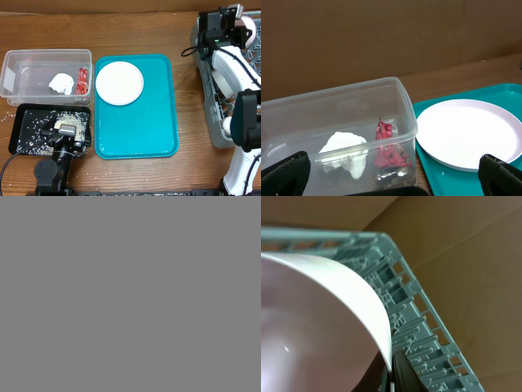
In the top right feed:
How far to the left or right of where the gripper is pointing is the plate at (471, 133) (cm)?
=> Right by 14 cm.
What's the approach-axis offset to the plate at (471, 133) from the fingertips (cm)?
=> 19 cm.
